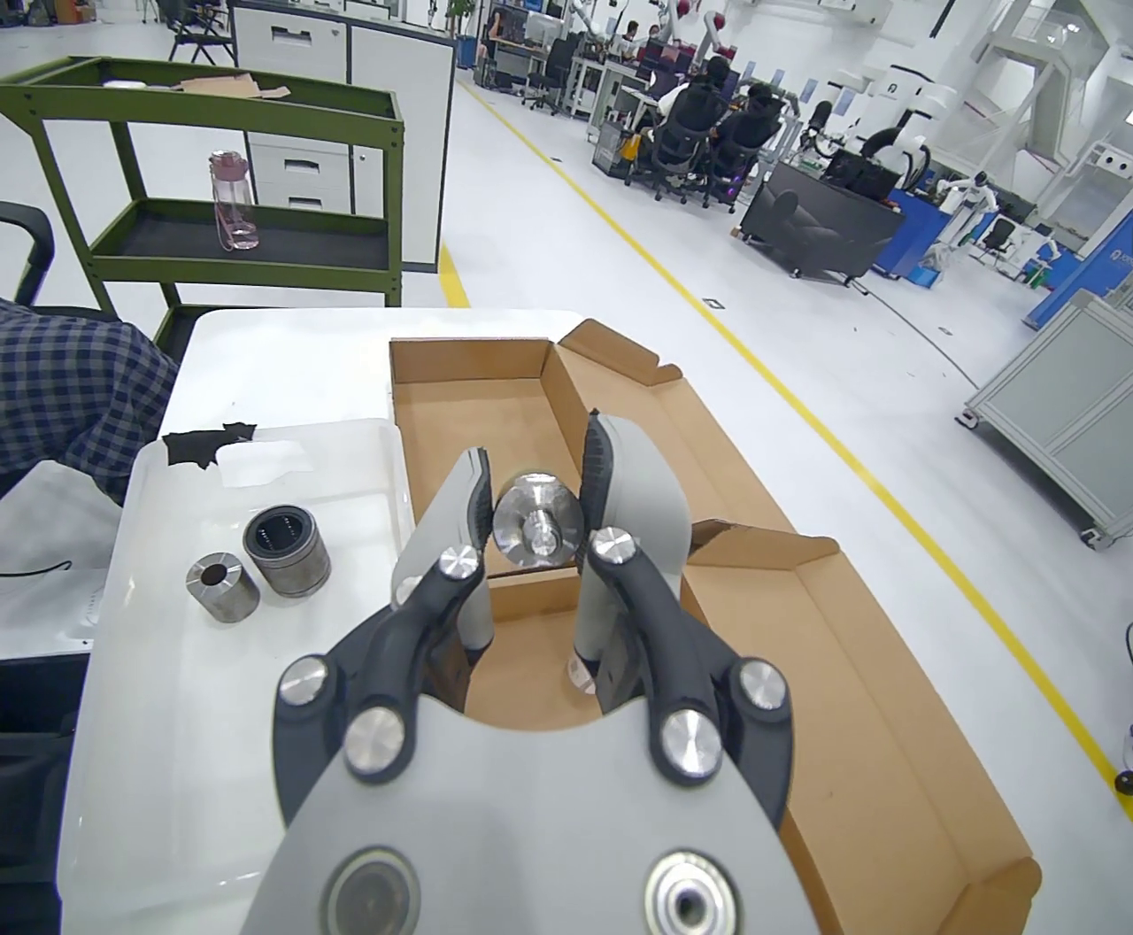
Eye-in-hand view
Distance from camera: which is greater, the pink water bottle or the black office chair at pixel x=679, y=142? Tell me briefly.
Farther: the black office chair

